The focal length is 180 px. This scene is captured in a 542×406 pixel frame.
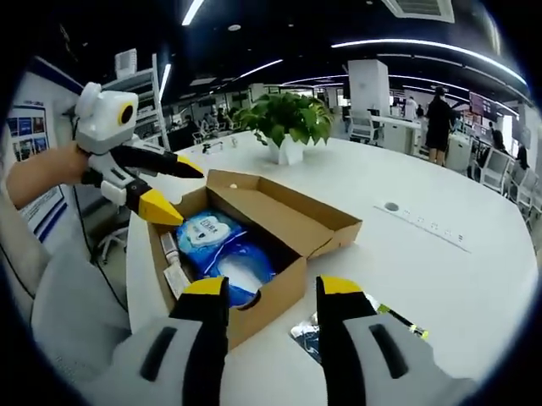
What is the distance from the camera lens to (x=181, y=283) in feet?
0.62

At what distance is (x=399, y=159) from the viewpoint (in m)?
0.67

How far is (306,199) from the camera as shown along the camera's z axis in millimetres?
367

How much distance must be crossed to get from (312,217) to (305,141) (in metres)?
0.38

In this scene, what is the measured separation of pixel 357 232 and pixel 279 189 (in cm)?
21.1

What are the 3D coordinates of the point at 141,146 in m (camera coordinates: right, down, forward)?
(-0.172, -0.070, 0.181)

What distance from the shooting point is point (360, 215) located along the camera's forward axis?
36.9cm

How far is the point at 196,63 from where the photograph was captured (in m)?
3.32

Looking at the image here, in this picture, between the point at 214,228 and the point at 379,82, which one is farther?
the point at 379,82

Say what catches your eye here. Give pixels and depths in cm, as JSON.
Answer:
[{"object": "green wrapper", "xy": [384, 309], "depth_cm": 17.5}, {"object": "silvery packet", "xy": [306, 331], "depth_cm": 17.6}, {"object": "potted plant", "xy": [284, 118], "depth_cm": 57.6}, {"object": "box", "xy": [284, 292], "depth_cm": 17.8}, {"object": "wipes", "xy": [221, 254], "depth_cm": 25.0}]

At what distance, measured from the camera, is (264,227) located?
9.34 inches

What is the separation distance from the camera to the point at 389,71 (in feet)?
12.31

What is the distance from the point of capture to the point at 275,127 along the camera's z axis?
0.55m

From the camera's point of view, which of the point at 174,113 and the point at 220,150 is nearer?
the point at 220,150

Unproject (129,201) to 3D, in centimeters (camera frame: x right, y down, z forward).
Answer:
(-12.0, 0.2, 11.5)

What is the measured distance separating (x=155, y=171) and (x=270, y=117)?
47.5cm

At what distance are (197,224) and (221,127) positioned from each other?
611.9 cm

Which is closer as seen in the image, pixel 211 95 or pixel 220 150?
pixel 220 150
